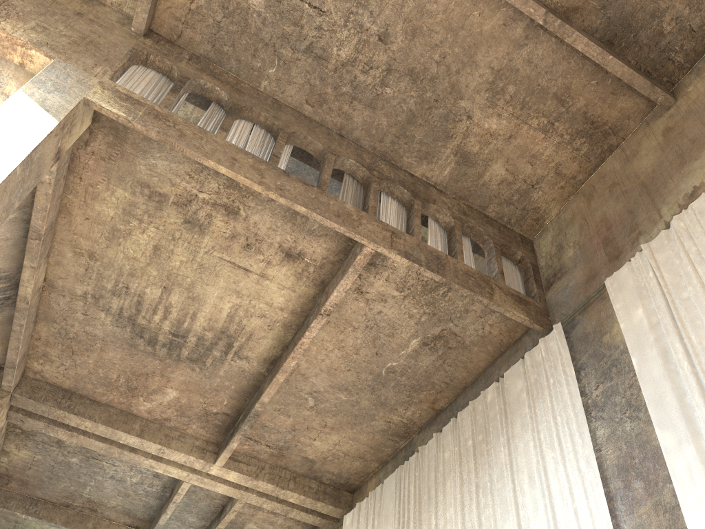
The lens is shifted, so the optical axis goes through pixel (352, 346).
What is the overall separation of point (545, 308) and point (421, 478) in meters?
4.13

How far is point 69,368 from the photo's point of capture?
12.9 meters

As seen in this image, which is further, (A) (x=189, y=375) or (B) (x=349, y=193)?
(A) (x=189, y=375)

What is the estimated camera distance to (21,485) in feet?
53.9

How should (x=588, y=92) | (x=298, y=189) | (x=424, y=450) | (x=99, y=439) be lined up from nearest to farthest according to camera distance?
(x=298, y=189)
(x=588, y=92)
(x=424, y=450)
(x=99, y=439)

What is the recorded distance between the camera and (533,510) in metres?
8.72

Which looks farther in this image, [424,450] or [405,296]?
[424,450]

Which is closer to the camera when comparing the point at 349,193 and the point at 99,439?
the point at 349,193

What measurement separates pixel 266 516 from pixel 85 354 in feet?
22.5

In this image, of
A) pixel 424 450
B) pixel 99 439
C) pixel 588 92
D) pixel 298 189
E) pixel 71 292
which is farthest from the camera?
pixel 99 439

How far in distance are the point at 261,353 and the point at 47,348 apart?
4.51 metres

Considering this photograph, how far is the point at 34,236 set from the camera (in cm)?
979

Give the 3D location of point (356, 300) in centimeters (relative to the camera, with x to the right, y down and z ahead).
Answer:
(8, -82, 1090)

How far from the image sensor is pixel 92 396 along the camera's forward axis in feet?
44.1

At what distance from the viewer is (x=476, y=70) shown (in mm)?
10073

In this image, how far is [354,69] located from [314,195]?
2594 millimetres

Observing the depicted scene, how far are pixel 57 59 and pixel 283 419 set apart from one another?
8027 millimetres

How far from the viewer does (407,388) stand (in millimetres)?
12450

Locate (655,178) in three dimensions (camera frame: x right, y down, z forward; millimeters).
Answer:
(4759, -2635, 9516)

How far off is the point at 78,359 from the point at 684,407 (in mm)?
11101

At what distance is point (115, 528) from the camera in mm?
17411

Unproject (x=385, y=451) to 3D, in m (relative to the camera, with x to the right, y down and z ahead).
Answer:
(0.76, 2.44, 14.03)

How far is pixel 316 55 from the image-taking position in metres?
10.1
